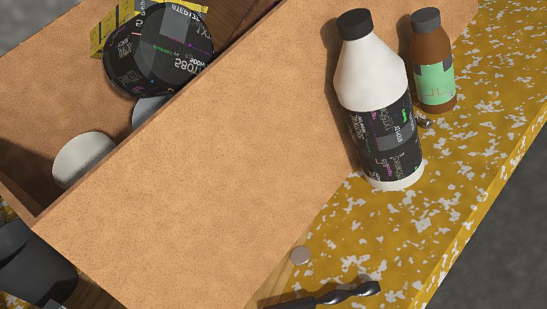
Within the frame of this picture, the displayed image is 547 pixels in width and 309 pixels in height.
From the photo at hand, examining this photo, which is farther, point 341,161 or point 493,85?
point 493,85

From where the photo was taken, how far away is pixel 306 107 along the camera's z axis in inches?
16.60

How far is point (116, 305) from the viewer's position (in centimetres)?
49.4

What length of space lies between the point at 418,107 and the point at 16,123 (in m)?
0.54

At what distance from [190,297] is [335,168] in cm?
20.6

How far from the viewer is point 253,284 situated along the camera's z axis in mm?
435

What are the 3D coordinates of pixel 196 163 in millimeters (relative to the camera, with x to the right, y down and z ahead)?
(-61, 7, 345)

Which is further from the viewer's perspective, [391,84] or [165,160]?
[391,84]

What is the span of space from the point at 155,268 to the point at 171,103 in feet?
0.43

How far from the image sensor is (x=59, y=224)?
0.917ft

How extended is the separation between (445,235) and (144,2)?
16.09 inches

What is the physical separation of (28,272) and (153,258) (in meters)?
0.23

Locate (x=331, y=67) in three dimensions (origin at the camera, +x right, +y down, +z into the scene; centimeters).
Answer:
(5.7, -8.6, 43.3)

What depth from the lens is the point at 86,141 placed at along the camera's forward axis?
486mm

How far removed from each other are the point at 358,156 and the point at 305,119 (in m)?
0.08

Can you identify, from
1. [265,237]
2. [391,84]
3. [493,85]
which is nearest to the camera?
[391,84]

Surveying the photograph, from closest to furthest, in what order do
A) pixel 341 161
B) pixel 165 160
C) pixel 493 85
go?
1. pixel 165 160
2. pixel 341 161
3. pixel 493 85

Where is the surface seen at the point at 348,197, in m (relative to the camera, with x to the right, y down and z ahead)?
(0.083, 0.048, 0.483)

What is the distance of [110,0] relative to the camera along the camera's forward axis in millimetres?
653

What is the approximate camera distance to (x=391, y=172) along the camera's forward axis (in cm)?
44.8

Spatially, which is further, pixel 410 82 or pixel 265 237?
pixel 410 82

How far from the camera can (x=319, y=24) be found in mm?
405

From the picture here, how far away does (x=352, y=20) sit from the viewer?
36.6 cm
